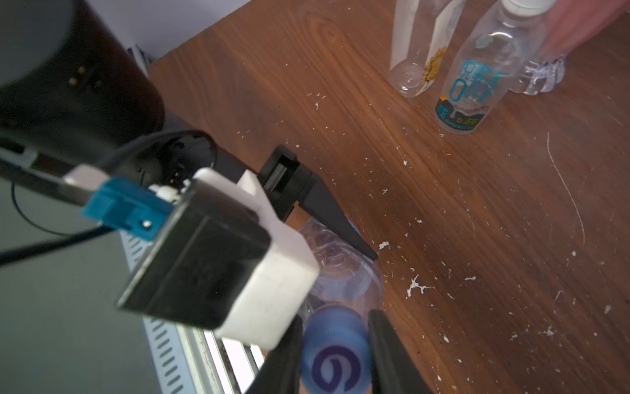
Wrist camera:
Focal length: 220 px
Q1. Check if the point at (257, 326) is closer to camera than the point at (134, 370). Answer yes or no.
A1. yes

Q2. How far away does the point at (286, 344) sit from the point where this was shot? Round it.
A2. 0.07 meters

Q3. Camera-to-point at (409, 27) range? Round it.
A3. 0.26 meters

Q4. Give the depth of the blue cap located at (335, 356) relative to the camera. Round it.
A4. 0.07 meters

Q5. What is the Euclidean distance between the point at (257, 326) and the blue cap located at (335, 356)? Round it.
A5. 0.03 meters

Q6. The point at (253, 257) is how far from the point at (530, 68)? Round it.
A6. 0.43 meters

